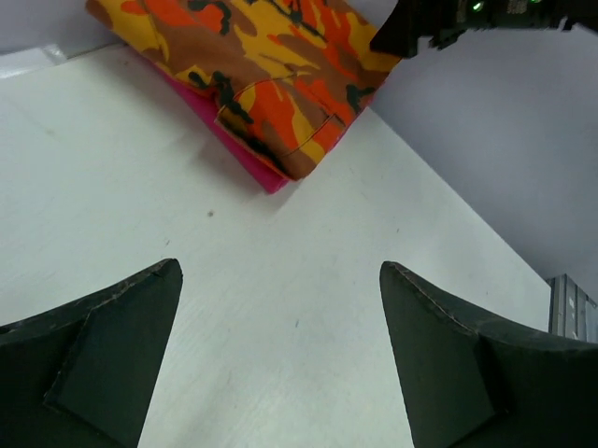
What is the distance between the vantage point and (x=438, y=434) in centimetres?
9.1

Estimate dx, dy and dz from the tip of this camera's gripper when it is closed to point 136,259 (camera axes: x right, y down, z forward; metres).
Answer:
(-0.127, 0.011, 0.164)

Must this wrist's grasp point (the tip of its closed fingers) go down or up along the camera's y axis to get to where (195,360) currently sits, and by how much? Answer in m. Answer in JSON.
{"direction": "down", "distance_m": 0.092}

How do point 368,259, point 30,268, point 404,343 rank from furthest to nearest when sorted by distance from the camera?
point 368,259 → point 30,268 → point 404,343

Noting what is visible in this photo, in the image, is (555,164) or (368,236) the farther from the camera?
(555,164)

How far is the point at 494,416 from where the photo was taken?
66 millimetres

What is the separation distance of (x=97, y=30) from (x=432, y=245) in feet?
1.661

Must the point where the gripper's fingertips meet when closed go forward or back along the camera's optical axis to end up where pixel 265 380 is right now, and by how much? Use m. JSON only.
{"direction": "forward", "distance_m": 0.170}

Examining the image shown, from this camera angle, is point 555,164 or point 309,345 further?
point 555,164

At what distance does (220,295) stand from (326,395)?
0.136 metres

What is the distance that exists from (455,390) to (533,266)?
0.773 metres

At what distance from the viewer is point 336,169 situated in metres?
0.500

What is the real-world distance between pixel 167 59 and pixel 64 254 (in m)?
0.218

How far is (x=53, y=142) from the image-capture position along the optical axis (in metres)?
0.324

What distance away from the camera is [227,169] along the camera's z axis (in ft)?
1.334

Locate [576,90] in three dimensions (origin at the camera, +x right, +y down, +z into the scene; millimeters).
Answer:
(414, -200, 528)

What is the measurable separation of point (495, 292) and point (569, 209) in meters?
0.223

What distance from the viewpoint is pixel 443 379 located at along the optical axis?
87 mm

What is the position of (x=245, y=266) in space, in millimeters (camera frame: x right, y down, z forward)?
(-46, 38, 361)

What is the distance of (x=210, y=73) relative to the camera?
36.5 cm

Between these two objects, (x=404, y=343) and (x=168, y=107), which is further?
(x=168, y=107)

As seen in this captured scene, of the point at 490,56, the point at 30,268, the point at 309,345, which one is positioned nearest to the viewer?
the point at 30,268

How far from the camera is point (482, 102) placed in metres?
0.597

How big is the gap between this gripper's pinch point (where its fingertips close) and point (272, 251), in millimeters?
237

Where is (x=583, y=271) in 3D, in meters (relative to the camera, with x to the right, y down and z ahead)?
(0.541, 0.081, 0.673)

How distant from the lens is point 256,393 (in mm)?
310

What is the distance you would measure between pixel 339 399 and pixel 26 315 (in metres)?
0.269
